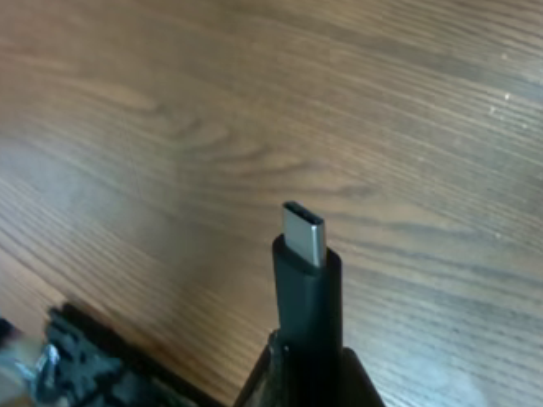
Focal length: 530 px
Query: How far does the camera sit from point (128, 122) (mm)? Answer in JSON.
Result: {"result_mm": 442}
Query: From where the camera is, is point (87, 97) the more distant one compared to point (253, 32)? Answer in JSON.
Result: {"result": true}
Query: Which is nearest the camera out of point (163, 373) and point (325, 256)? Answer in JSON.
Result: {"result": "point (325, 256)"}
